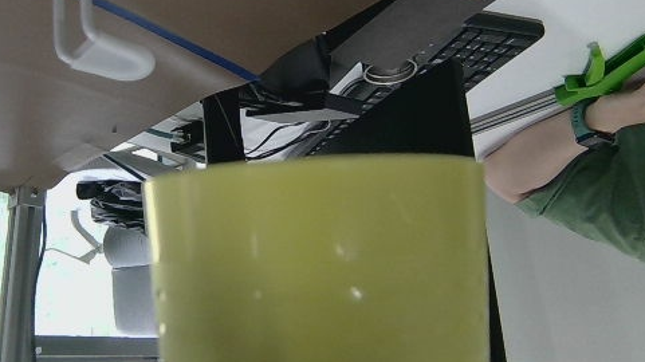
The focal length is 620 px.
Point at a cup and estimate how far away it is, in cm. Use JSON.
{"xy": [318, 282], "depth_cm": 10.9}
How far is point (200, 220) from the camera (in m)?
0.118
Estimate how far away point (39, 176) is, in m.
0.717
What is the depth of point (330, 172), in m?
0.110
